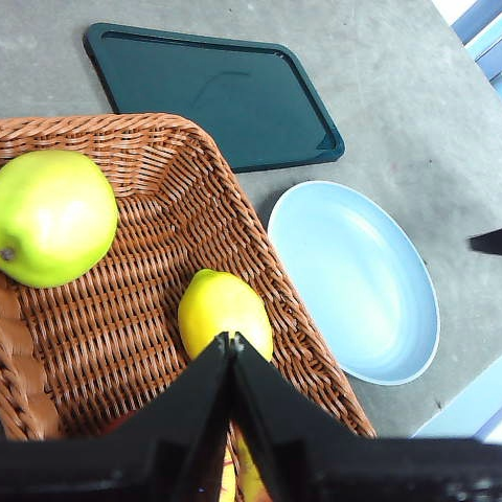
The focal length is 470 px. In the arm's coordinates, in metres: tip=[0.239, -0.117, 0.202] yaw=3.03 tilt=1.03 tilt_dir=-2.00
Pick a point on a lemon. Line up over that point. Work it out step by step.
Lemon: at (221, 309)
Spot straight below the gripper: (70, 478)
Offset right in the image ≈ 0.060 m
Offset up in the image ≈ 0.090 m
Image right, in the arm's axes = (cos(yaw), sin(yaw)) = (cos(3.03), sin(3.03)) = (-0.994, 0.111)
Image up, in the arm's axes = (-sin(yaw), cos(yaw)) = (-0.111, -0.994)
Move = offset right × image right + offset up × image up = 0.060 × (-0.994, 0.111) + 0.090 × (-0.111, -0.994) = (-0.070, -0.083) m
Goal = tip + move = (0.239, -0.117) + (-0.070, -0.083) = (0.169, -0.200) m
Length of the move = √((-0.070)² + (-0.083)²) = 0.109 m
Already lined up (within 0.02 m)? 0.109 ≥ 0.02, so no
